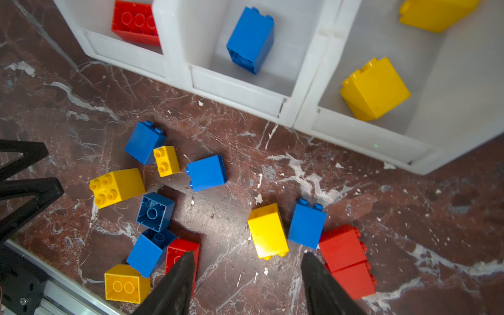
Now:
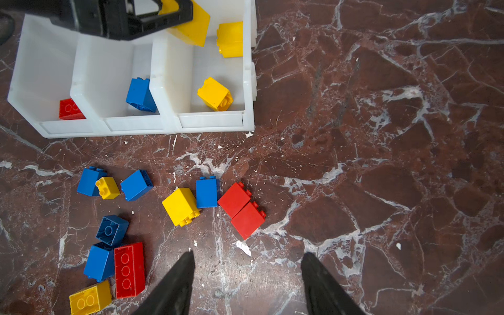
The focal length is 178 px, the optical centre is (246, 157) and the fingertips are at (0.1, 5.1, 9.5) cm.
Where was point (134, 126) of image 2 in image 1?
[231, 93]
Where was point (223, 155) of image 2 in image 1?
[339, 178]
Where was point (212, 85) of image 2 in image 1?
[384, 75]
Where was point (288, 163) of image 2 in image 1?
[431, 228]
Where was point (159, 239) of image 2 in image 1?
[220, 248]
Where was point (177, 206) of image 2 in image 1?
[269, 235]
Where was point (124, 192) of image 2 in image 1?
[191, 178]
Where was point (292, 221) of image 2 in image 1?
[403, 298]
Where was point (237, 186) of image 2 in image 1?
[354, 234]
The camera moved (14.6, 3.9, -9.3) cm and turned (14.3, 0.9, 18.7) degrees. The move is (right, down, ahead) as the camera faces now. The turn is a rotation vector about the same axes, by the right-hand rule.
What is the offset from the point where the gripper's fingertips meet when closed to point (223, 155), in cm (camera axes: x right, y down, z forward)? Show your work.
Match in image 1: (339, 178)
Lens distortion: small
Without the rotation = (339, 178) rotated by (-14.3, -0.9, -18.7) degrees = (348, 192)
Disparity in x = 348 - 223 = 125 px
Pixels from centre = 348 - 246 = 102 px
Depth = (focal length * move right - pixels from centre * move ahead) / disparity = (178 * 14.6 - 102 * (-9.3)) / 125 = (2598.8 - (-948.6)) / 125 = 3547.4 / 125 = 28.4 cm
Right of the camera: about -3.8 cm
Down from the camera: about -0.4 cm
From the fingertips = (right, down, depth) - fingertips = (-3.8, -0.4, 28.4) - (0.1, 5.1, 9.5) = (-3.9, -5.5, 18.9) cm
Between the fingers? no
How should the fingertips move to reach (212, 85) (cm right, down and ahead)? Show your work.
Match in image 1: (384, 75)
Lens distortion: small
Without the rotation = (384, 75) rotated by (-14.3, -0.9, -18.7) degrees = (343, 90)
Disparity in x = 343 - 212 = 131 px
Pixels from centre = 343 - 246 = 97 px
Depth = (focal length * move right - pixels from centre * move ahead) / disparity = (178 * 14.6 - 97 * (-9.3)) / 131 = (2598.8 - (-902.1)) / 131 = 3500.9 / 131 = 26.7 cm
Right of the camera: about -5.2 cm
Down from the camera: about -10.1 cm
From the fingertips = (right, down, depth) - fingertips = (-5.2, -10.1, 26.7) - (0.1, 5.1, 9.5) = (-5.3, -15.2, 17.2) cm
Between the fingers? no
